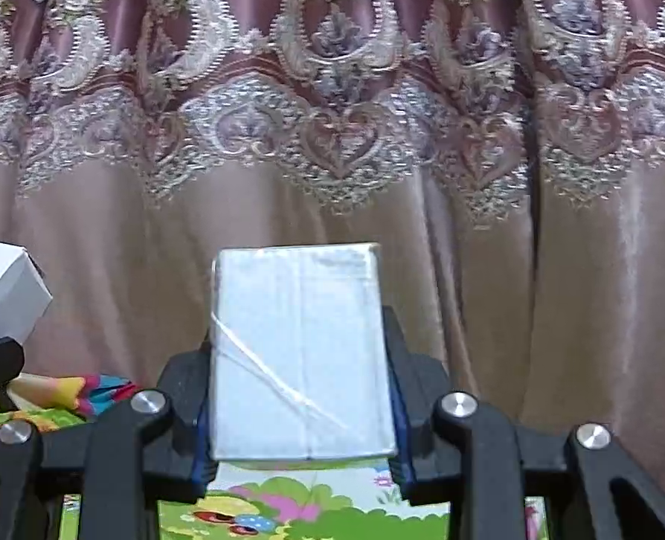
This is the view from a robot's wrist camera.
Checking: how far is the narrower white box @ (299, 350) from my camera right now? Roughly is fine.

9 cm.

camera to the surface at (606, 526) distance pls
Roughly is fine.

5 cm.

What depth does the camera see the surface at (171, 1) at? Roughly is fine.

62 cm.

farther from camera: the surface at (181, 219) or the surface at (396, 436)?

The surface at (181, 219).

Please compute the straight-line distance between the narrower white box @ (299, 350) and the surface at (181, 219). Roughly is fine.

63 cm.

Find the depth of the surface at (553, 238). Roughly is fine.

54 cm.

